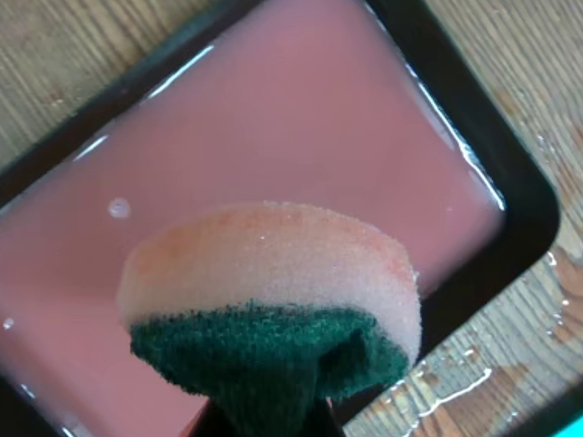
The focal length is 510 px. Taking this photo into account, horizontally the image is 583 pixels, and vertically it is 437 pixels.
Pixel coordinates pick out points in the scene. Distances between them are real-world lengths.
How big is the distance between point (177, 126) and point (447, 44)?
0.433 feet

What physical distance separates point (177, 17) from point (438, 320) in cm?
20.0

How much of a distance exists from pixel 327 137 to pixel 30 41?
15.3cm

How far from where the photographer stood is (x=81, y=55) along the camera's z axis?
24.0cm

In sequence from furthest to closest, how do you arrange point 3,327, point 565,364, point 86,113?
point 565,364, point 3,327, point 86,113

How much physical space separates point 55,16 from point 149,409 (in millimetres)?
201

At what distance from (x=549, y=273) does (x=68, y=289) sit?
26.3 centimetres

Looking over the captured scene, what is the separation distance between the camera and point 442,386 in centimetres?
29.0

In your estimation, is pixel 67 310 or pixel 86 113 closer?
pixel 86 113

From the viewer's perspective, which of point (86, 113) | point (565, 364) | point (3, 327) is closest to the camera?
point (86, 113)

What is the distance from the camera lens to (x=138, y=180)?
243 mm

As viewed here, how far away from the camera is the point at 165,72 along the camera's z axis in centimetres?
23.3

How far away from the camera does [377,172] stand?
0.266 metres

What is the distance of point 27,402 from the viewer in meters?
0.238

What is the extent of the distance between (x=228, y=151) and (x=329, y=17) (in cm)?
8.4

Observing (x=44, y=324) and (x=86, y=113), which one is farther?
(x=44, y=324)

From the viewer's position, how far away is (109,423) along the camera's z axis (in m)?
0.250

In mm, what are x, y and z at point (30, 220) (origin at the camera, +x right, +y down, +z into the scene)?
(-125, 1, 234)

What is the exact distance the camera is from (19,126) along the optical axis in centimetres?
23.7

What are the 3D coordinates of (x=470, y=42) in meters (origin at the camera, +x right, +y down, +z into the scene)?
(0.096, -0.095, 0.276)

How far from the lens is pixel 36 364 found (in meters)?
0.239

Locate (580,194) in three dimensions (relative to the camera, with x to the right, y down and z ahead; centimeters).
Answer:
(16.5, -1.4, 29.6)
